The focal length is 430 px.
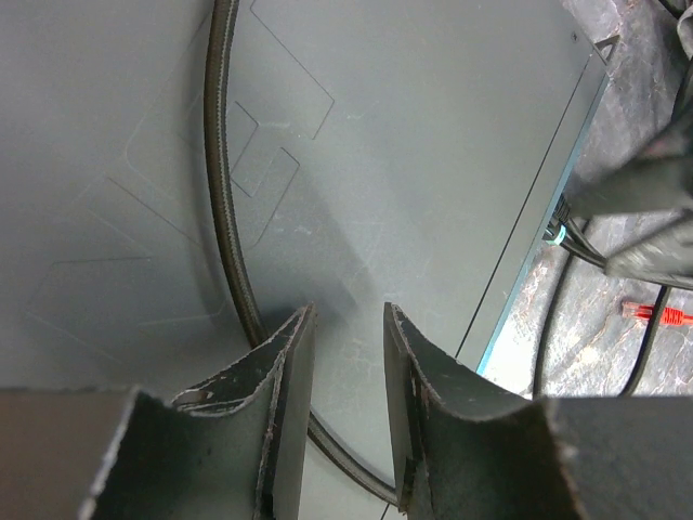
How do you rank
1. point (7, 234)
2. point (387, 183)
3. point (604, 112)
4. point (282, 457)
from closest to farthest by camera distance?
point (282, 457)
point (7, 234)
point (387, 183)
point (604, 112)

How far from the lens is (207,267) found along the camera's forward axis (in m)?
0.137

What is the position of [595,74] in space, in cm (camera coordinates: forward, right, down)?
(21.7, 12.5, -9.7)

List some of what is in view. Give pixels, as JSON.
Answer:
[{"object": "black cable", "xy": [222, 184]}]

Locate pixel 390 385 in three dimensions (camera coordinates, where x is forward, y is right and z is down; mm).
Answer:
(128, 11, 37)

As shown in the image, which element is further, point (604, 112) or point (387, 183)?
point (604, 112)

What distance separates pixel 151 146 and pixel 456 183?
4.66 inches

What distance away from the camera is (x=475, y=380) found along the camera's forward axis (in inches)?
3.36

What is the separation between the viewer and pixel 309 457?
161mm

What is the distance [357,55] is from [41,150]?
0.106m

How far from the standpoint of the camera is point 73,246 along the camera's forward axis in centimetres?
11.9

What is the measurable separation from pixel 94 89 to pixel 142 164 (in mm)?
23

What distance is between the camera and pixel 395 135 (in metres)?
0.165

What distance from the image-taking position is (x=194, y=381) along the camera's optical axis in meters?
0.138

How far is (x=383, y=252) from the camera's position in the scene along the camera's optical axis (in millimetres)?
168

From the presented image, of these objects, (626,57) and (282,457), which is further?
(626,57)

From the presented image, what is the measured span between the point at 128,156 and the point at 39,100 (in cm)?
2.5

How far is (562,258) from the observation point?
0.937 feet
